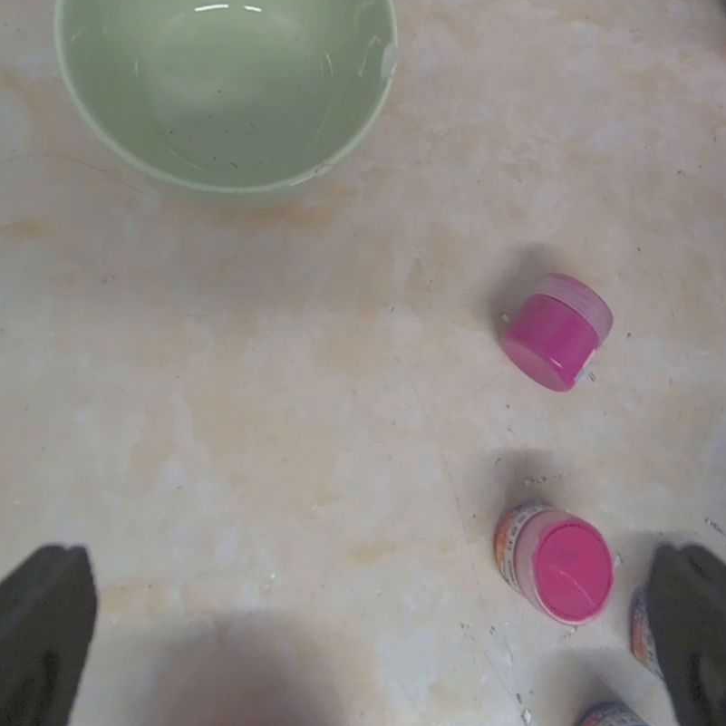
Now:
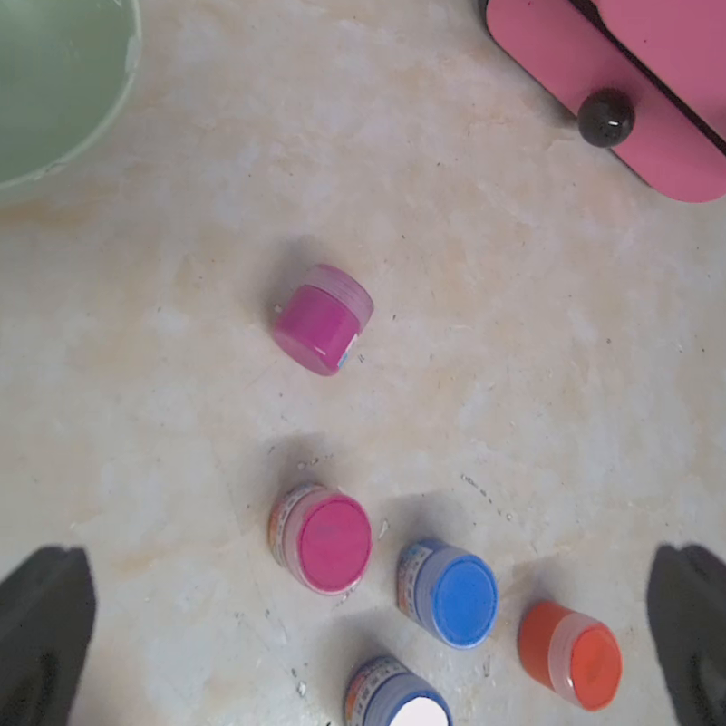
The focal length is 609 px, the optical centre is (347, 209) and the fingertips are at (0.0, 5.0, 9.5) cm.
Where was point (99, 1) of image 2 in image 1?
[356, 13]
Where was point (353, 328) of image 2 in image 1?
[592, 343]
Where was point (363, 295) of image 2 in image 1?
[602, 308]
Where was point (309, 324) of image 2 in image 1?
[544, 334]
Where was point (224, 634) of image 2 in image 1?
[449, 641]
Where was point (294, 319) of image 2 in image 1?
[527, 328]
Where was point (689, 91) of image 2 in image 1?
out of view
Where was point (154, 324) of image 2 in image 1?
[387, 324]
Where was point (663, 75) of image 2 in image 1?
out of view
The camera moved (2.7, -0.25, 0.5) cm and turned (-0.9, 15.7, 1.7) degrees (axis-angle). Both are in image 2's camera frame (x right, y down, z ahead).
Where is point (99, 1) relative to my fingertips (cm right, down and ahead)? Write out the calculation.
Match in image 1: (356, 13)
Lens distortion: small
Without the rotation = (356, 13) rotated by (0.9, -15.7, -1.7) degrees = (179, -3)
Parallax in x = 179 - 99 = 80 px
Pixels from centre = 179 - 347 = -168 px
Depth = (focal length * move right - pixels from centre * move ahead) / parallax = (609 * 2.7 - (-168) * 0.5) / 80 = (1644.3 - (-84)) / 80 = 1728.3 / 80 = 21.6 cm
Right of the camera ≈ -8.8 cm
Down from the camera ≈ -6.9 cm
From the fingertips = (right, down, depth) - fingertips = (-8.8, -6.9, 21.6) - (0.0, 5.0, 9.5) = (-8.8, -11.9, 12.1) cm
Would closing now pinch that exact spot? no
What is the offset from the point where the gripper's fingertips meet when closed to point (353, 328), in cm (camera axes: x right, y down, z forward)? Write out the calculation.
Match in image 1: (592, 343)
Lens distortion: small
Without the rotation = (592, 343) rotated by (0.9, -15.7, -1.7) degrees = (416, 320)
Parallax in x = 416 - 353 = 63 px
Pixels from centre = 416 - 347 = 69 px
Depth = (focal length * move right - pixels from centre * move ahead) / parallax = (609 * 2.7 - 69 * 0.5) / 63 = (1644.3 - 34.5) / 63 = 1609.8 / 63 = 25.6 cm
Right of the camera ≈ 0.3 cm
Down from the camera ≈ 4.7 cm
From the fingertips = (right, down, depth) - fingertips = (0.3, 4.7, 25.6) - (0.0, 5.0, 9.5) = (0.3, -0.3, 16.1) cm
Would closing now pinch that exact spot? no
